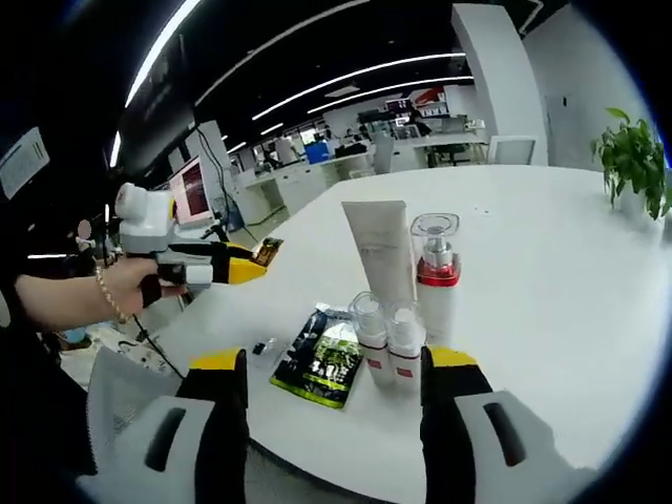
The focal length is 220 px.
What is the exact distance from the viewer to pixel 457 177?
750 millimetres

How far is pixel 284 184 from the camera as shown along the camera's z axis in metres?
3.006

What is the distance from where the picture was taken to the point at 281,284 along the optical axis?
1.576 feet

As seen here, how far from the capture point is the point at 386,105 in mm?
4262

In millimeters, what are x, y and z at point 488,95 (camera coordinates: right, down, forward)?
(1764, -1787, 1547)

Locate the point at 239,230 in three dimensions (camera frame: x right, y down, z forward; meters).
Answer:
(-1.721, -0.421, 3.880)

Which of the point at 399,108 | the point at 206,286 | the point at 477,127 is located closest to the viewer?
the point at 206,286

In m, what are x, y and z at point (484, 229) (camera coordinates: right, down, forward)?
(0.338, -0.053, 0.409)

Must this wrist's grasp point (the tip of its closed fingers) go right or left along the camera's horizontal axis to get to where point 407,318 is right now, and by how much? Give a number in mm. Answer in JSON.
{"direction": "right", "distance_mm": 45}

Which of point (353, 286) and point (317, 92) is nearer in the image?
point (353, 286)

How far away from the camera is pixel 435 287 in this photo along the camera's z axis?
0.169 m

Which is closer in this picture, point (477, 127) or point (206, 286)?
point (206, 286)

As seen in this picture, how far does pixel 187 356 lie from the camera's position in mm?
347

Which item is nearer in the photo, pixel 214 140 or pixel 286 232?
pixel 286 232

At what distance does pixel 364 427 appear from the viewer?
0.179 m

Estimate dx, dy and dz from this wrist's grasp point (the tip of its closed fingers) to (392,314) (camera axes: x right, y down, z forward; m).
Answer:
(0.034, -0.009, 0.033)

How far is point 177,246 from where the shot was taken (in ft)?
0.784

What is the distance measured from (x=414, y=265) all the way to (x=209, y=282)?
0.215 m

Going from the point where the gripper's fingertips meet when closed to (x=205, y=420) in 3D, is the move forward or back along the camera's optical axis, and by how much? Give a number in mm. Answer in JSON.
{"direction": "back", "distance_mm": 81}

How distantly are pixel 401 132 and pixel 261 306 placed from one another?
3.442 m

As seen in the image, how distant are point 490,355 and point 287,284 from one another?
1.325ft

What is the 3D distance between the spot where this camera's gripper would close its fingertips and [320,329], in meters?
0.207

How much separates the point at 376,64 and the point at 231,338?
17.224ft

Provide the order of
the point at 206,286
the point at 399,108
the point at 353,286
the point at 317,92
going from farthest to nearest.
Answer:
the point at 317,92
the point at 399,108
the point at 353,286
the point at 206,286

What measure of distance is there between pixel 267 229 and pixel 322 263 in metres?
3.096

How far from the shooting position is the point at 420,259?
6.99 inches

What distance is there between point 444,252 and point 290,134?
19.778 feet
